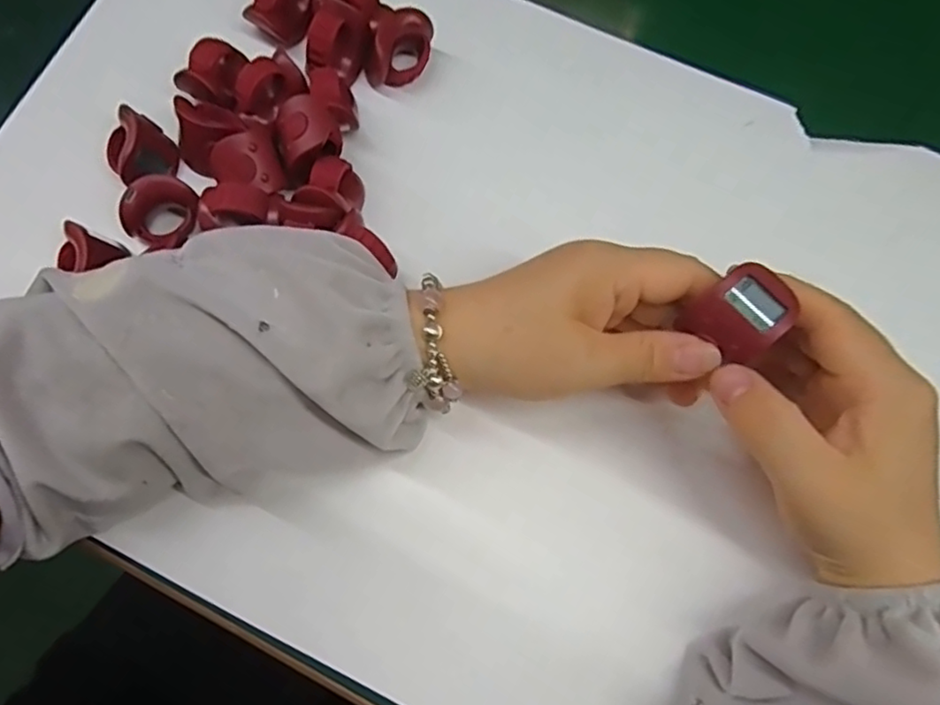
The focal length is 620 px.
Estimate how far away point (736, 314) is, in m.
0.23
